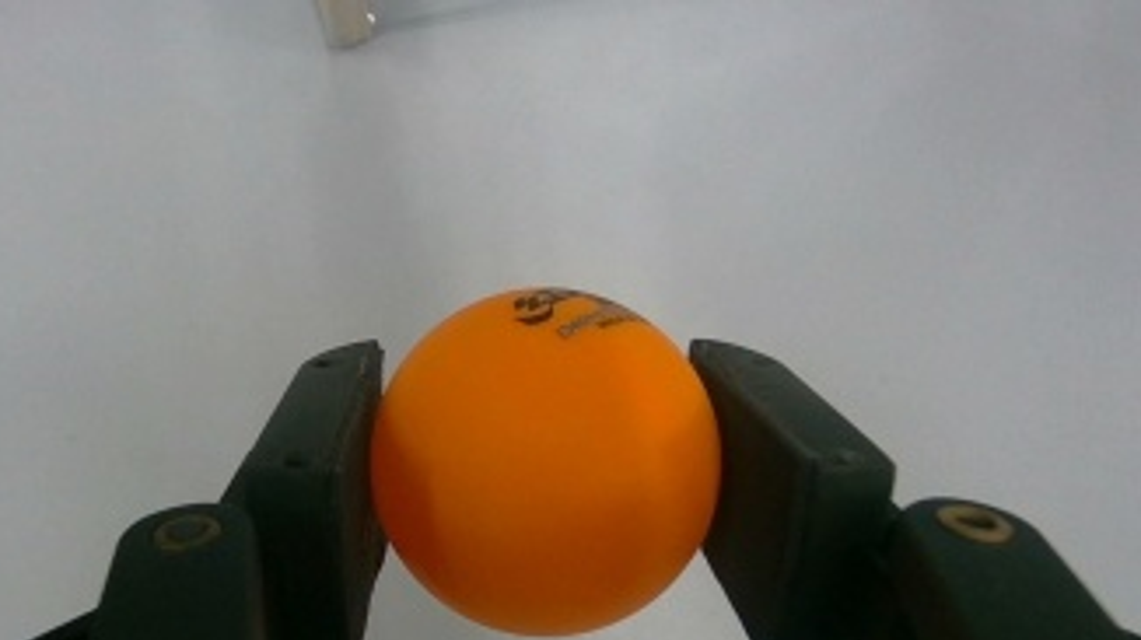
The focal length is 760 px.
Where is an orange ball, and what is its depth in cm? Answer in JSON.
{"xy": [547, 438], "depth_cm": 8.5}
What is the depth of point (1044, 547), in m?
0.068
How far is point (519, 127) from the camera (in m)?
0.200
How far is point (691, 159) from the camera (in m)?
0.197
